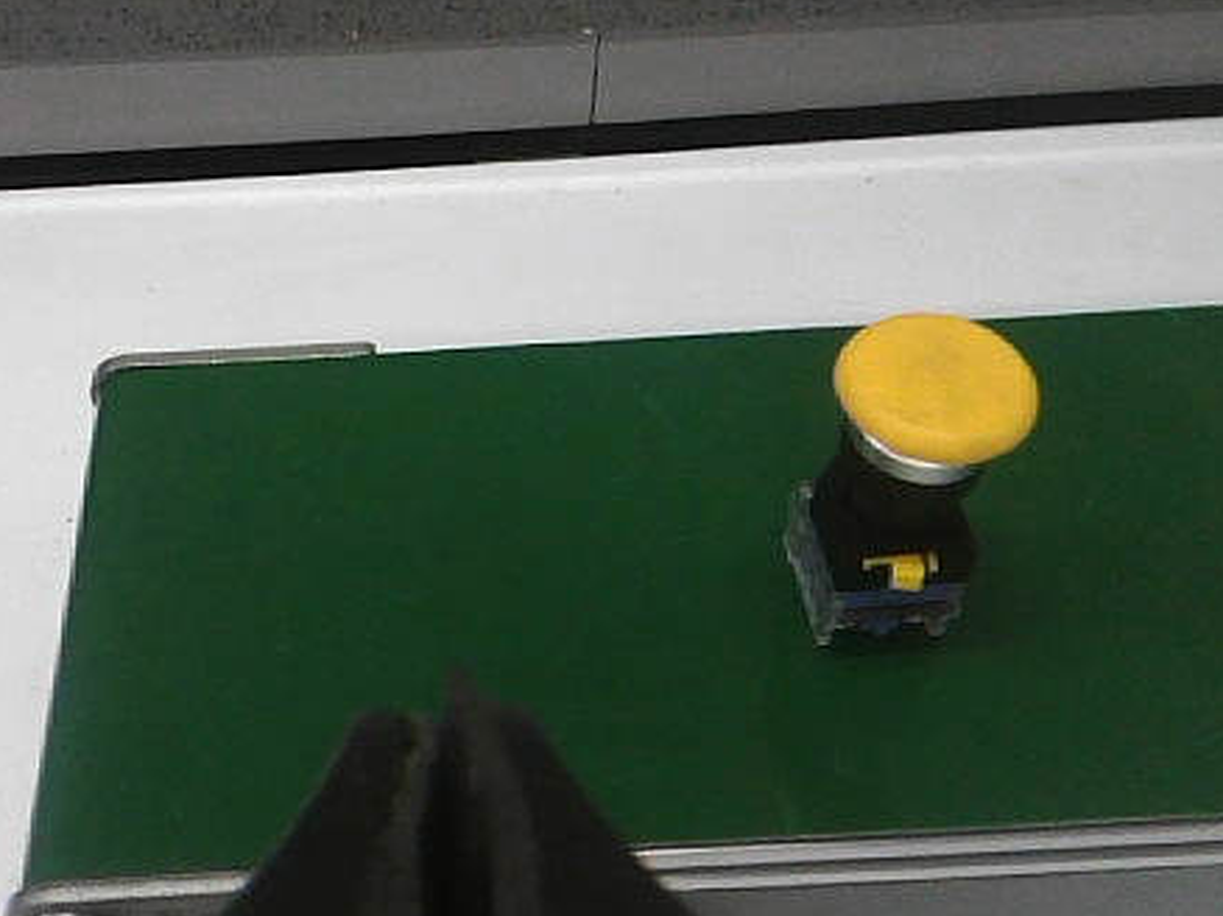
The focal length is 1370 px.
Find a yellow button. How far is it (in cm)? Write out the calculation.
Location: (931, 383)
Opposite edges: (836, 389), (1037, 389)
Apparent size = 1037 − 836 = 201 px
Actual size ≈ 3.8 cm
Distance = focal length × actual size ÷ apparent size = 1370 × 3.8 ÷ 201 = 25.9 cm
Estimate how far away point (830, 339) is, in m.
0.378
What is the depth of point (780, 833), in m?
0.289
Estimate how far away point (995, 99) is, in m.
0.538
